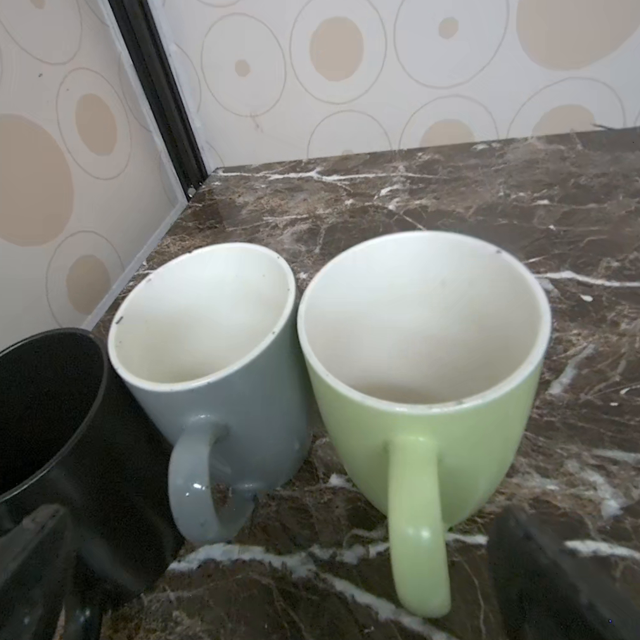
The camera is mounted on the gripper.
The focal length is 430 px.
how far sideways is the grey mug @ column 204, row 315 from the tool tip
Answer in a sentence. I need to move sideways to line up with the grey mug @ column 204, row 315, and the move is 3.6 cm left.
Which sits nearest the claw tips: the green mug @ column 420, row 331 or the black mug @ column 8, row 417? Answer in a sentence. In the comparison of the green mug @ column 420, row 331 and the black mug @ column 8, row 417, the gripper's nearest is the green mug.
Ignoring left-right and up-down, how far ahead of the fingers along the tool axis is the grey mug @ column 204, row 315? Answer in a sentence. In the pointing direction, the distance still to close between the jaws and the grey mug @ column 204, row 315 is 12.7 cm.
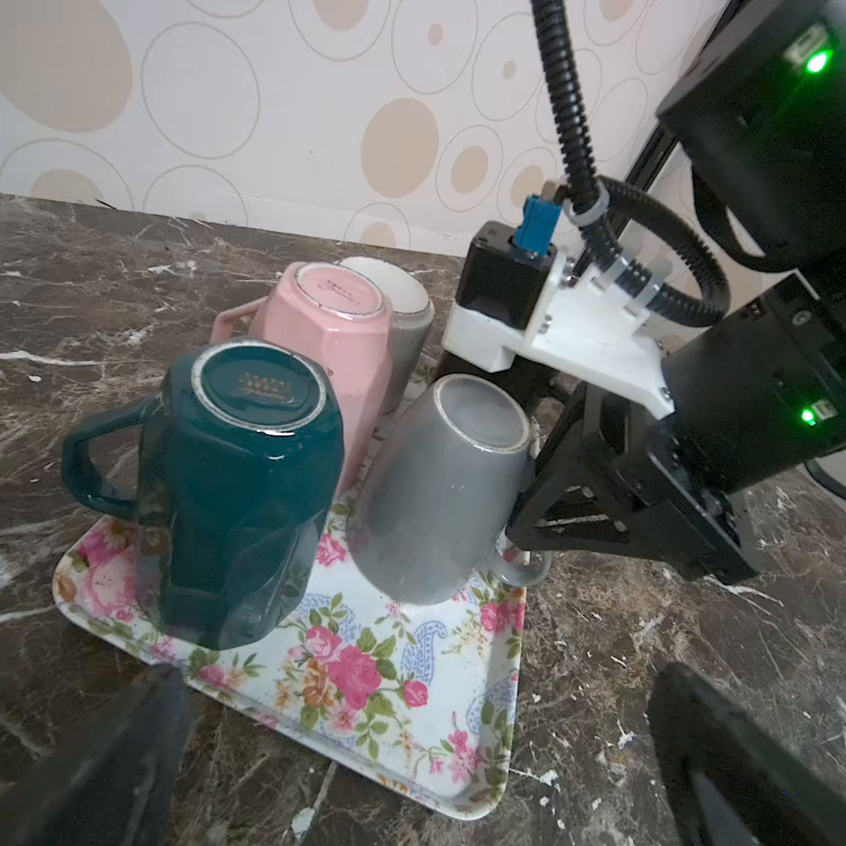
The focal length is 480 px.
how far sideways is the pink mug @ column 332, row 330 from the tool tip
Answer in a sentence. I need to move sideways to line up with the pink mug @ column 332, row 330, and the move is 3.7 cm left.
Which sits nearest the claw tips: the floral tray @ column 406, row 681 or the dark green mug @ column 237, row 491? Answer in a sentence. In the comparison of the floral tray and the dark green mug @ column 237, row 491, the gripper's nearest is the dark green mug.
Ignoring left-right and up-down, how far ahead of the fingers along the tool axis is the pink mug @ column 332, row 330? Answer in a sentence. In the pointing direction, the distance still to close between the jaws and the pink mug @ column 332, row 330 is 15.4 cm.
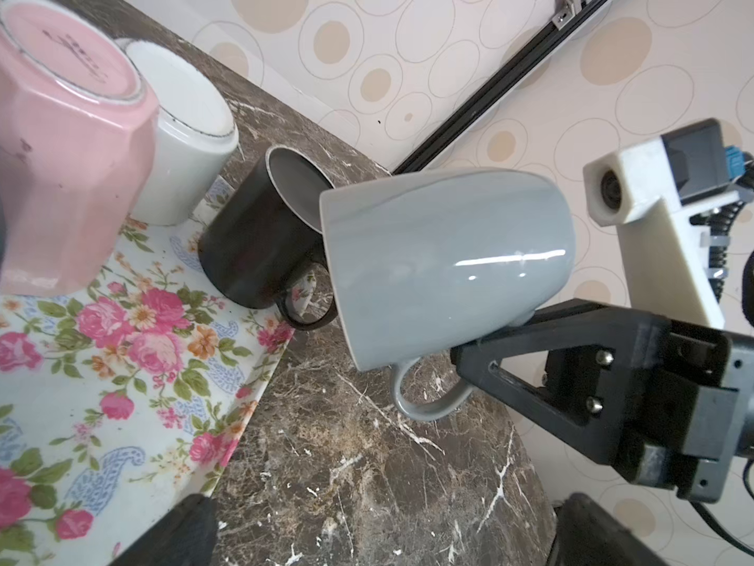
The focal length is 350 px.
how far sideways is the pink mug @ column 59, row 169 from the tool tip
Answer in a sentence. I need to move sideways to line up with the pink mug @ column 59, row 169, and the move is 12.8 cm left.
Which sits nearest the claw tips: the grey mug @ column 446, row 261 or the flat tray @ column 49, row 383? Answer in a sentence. In the comparison of the grey mug @ column 446, row 261 and the flat tray, the gripper's nearest is the grey mug.
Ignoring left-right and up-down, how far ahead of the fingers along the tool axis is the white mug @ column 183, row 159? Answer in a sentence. In the pointing direction, the distance still to close between the jaws and the white mug @ column 183, row 159 is 18.5 cm.
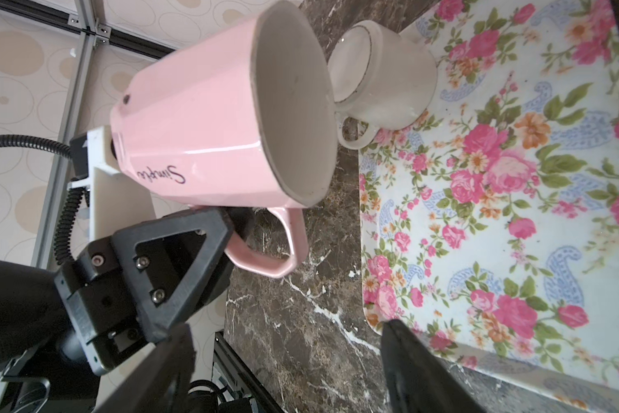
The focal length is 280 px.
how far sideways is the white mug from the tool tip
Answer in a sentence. I need to move sideways to line up with the white mug, and the move is 8.9 cm right.
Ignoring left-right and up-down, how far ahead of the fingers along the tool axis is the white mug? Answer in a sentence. In the pointing direction, the distance still to close between the jaws and the white mug is 19.3 cm.
